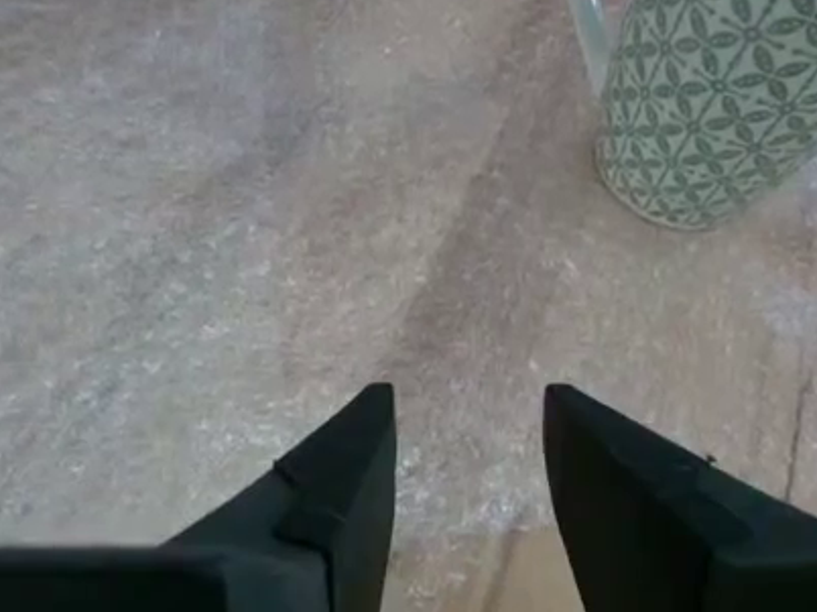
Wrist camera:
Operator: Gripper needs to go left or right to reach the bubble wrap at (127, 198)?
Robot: That's left.
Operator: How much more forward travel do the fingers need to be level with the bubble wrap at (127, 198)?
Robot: Roughly 0.145 metres ahead of the tips.
